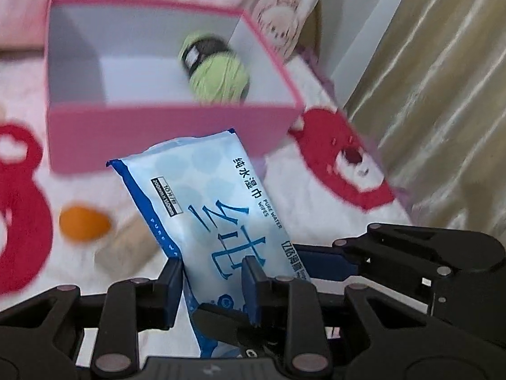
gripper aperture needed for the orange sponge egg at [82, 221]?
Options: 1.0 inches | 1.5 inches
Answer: 1.5 inches
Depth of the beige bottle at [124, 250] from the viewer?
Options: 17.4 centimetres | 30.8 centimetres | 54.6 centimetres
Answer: 30.8 centimetres
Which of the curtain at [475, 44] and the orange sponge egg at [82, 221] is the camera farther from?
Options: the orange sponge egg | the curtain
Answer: the curtain
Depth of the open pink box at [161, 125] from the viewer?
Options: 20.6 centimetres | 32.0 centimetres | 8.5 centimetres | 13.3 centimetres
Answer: 32.0 centimetres
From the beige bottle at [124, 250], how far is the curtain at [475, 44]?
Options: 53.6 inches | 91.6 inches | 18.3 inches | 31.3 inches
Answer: 31.3 inches
